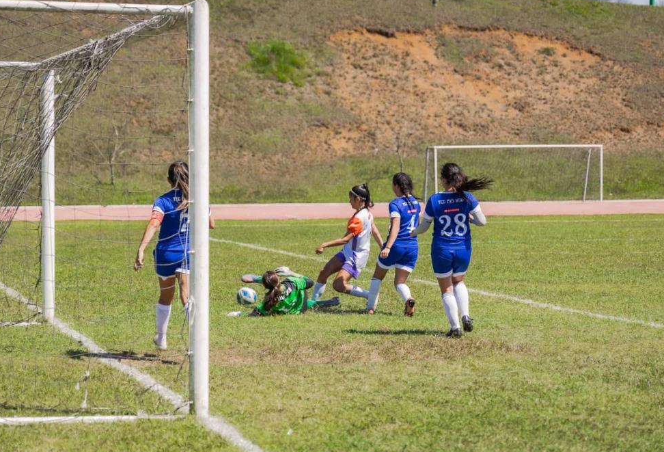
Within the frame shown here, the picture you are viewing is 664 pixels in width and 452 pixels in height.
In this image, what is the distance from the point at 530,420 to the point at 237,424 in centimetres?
172

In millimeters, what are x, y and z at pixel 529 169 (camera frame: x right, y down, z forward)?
(8262, -2348, 77540)

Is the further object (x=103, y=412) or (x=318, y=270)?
(x=318, y=270)

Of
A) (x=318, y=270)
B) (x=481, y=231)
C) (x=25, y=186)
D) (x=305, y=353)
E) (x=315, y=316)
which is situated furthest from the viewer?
(x=481, y=231)

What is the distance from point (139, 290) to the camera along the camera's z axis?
2294 cm

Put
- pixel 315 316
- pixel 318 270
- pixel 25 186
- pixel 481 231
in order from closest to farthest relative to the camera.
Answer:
pixel 25 186
pixel 315 316
pixel 318 270
pixel 481 231

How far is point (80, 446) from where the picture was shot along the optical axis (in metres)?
10.0

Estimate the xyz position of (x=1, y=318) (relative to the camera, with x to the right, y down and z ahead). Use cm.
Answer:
(-333, 94, 1863)

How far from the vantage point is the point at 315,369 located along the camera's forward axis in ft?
44.8

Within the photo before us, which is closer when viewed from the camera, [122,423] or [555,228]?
[122,423]

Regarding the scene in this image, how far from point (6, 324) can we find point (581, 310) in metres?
6.03

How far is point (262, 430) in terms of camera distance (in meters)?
10.5

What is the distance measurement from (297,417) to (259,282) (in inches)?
350

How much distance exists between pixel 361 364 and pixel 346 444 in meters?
4.11

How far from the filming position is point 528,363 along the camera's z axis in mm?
14164

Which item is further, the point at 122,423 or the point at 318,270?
the point at 318,270

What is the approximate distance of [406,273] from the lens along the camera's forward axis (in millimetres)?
19692

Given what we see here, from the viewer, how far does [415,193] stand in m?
76.2

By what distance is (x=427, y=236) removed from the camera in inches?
1626

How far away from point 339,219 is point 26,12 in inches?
1592

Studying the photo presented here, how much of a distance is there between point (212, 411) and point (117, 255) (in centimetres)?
2039

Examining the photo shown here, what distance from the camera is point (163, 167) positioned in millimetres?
77778

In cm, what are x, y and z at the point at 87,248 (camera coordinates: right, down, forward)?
(-457, 42, 3448)
